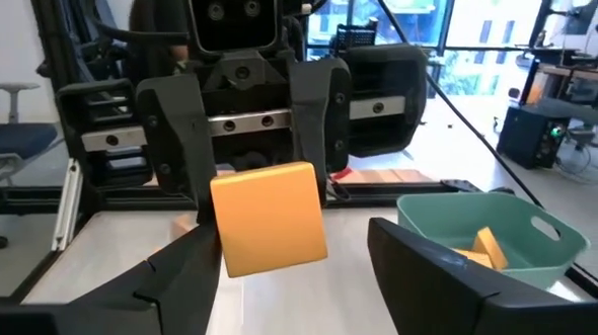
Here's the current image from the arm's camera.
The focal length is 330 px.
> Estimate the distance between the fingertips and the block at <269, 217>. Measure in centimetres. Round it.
2
